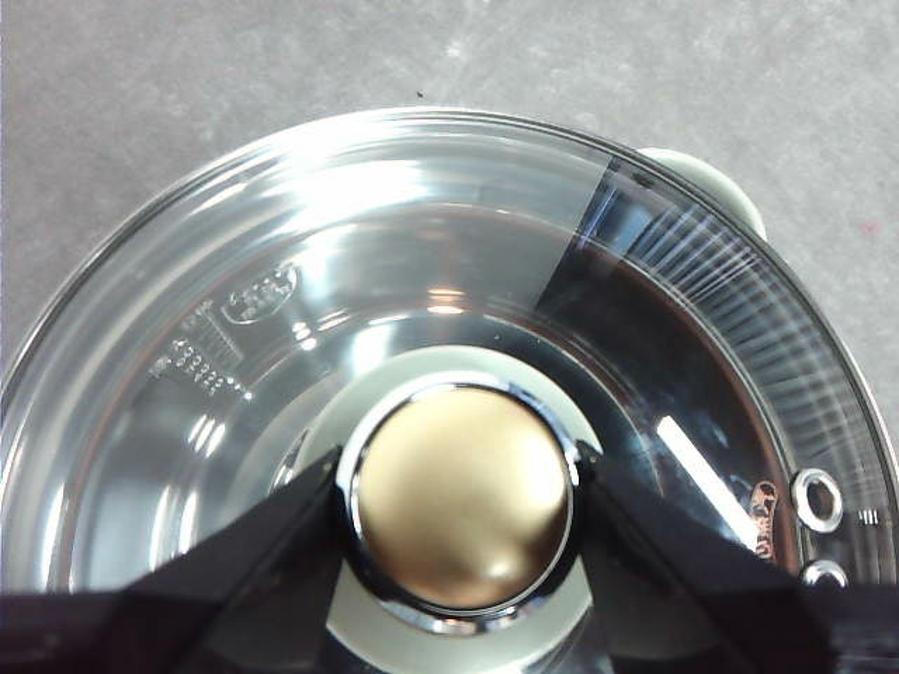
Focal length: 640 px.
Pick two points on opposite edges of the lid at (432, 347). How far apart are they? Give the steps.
Physical span ≈ 20.7 cm
Opposite edges: (23, 352), (838, 343)
Span in pixels = √((838 - 23)² + (352 - 343)²) = 815 px
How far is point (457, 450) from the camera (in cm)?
10.8
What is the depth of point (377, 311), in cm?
19.9
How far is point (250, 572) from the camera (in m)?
0.08
